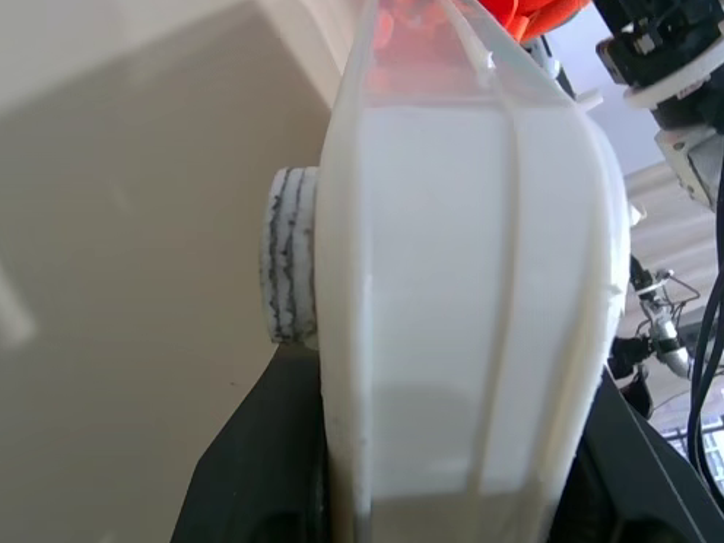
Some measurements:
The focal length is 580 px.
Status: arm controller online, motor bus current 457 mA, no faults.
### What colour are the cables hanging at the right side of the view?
Black

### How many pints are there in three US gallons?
24 pints

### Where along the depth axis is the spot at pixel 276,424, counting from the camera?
67 millimetres

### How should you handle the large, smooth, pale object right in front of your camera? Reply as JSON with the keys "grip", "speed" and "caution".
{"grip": "firm but gentle, on both sides", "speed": "slow", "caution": "the surface looks smooth, so watch for slipping"}

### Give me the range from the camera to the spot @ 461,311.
56 millimetres

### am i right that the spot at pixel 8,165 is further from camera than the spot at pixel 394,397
yes

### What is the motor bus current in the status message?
457 mA

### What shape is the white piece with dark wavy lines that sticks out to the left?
It is a short, round disc or cylinder shape.

